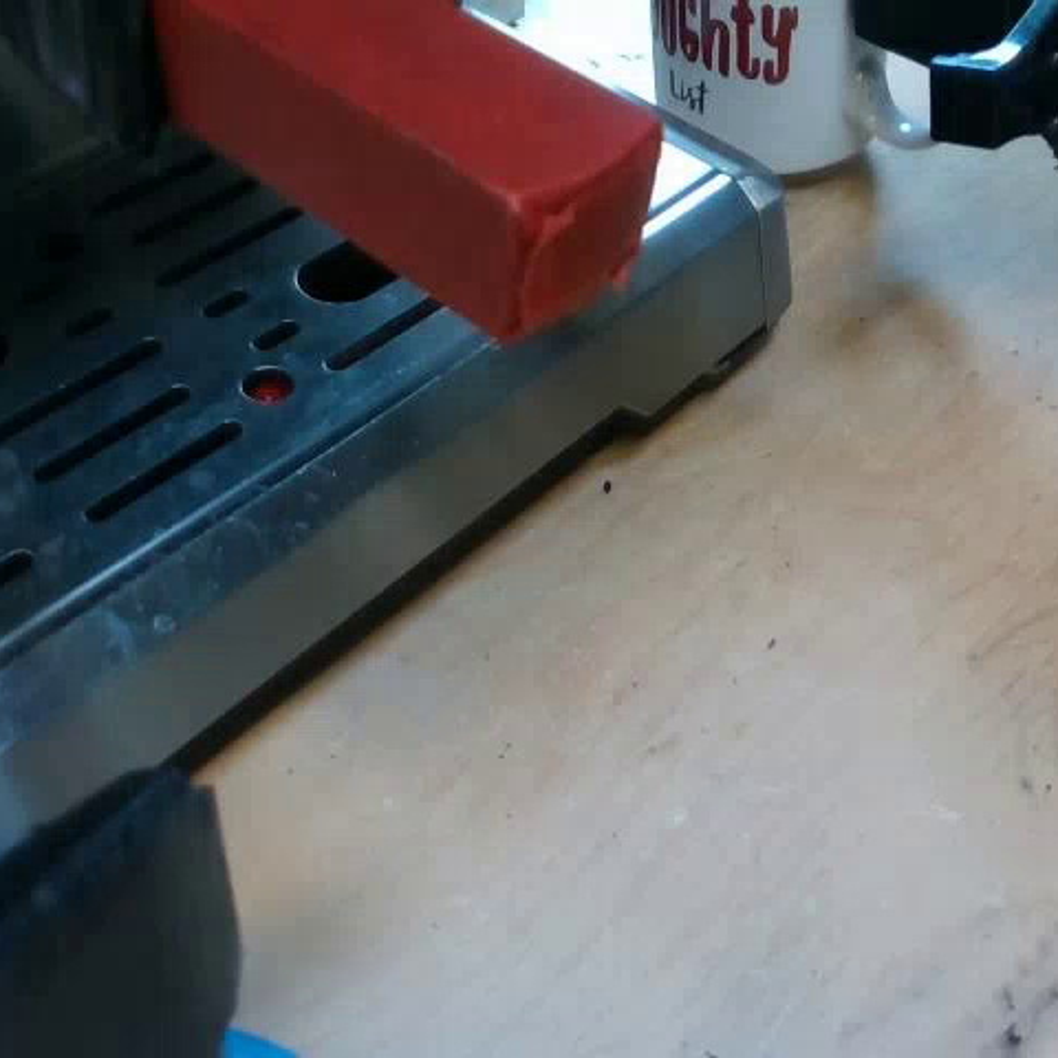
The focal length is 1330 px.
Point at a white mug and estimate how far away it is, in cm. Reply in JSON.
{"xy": [768, 76], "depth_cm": 42.6}
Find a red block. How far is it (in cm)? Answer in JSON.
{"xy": [470, 159], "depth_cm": 11.1}
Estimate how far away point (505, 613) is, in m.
0.326
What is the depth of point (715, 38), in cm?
42.0
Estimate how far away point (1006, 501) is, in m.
0.373
